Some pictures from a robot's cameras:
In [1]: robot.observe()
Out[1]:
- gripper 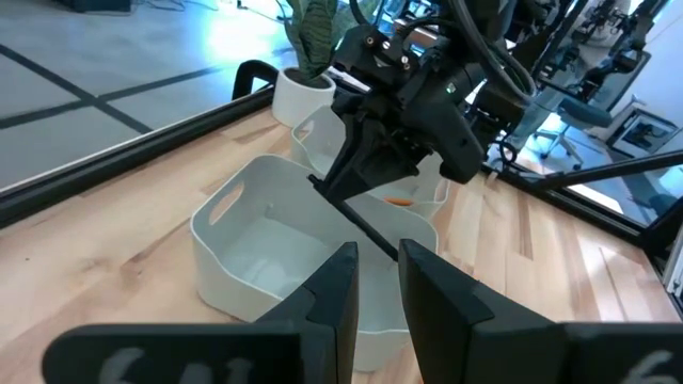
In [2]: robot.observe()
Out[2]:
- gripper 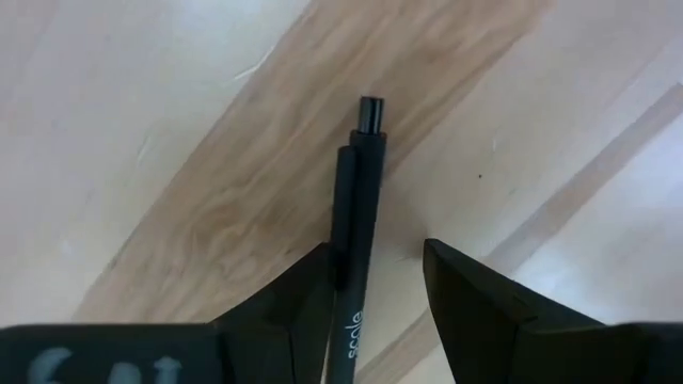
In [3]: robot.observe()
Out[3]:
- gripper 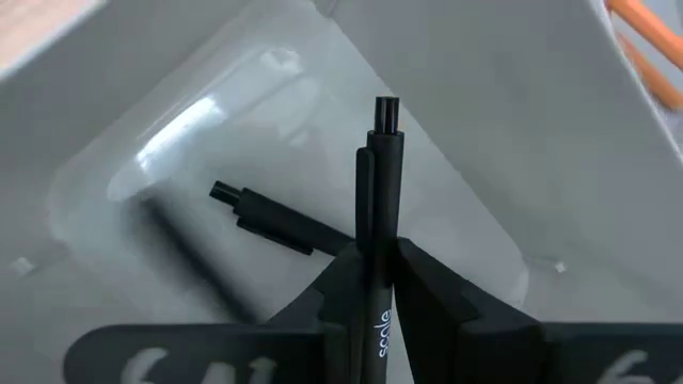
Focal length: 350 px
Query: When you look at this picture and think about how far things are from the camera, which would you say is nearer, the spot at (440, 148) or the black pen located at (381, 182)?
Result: the black pen located at (381, 182)
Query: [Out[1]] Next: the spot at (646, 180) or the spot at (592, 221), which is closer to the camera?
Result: the spot at (592, 221)
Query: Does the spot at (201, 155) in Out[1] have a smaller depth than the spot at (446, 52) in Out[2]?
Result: nope
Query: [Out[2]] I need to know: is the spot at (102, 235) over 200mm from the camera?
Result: nope
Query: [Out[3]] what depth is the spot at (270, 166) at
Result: 128mm
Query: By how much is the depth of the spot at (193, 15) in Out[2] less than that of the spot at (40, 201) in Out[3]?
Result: 25mm
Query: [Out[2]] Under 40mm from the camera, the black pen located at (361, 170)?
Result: nope
